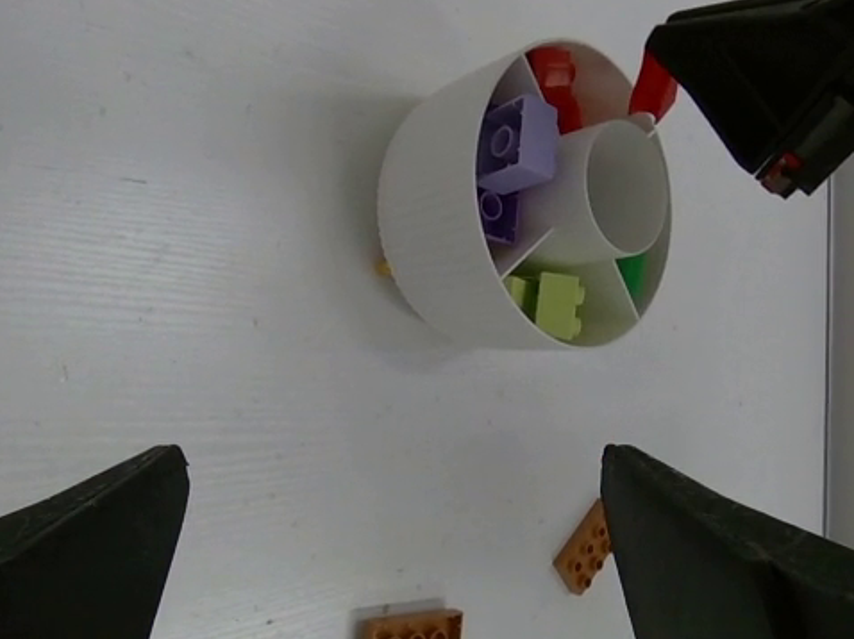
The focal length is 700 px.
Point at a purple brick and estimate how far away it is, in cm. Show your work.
Position in the image: (520, 129)
Edges: (513, 191), (523, 97)
Size in the image = √((523 - 513)² + (191 - 97)²) = 95 px
Actual size ≈ 3.9 cm
Depth = focal length · actual size / size in the image = 700 · 3.9 / 95 = 28.7 cm
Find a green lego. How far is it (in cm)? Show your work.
Position in the image: (560, 290)
Edges: (556, 337), (563, 275)
Size in the image = √((563 - 556)² + (337 - 275)²) = 62 px
Actual size ≈ 3.1 cm
Depth = focal length · actual size / size in the image = 700 · 3.1 / 62 = 35.0 cm
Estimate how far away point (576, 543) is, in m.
0.48
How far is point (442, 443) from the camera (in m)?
0.41
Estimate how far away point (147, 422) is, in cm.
30.8
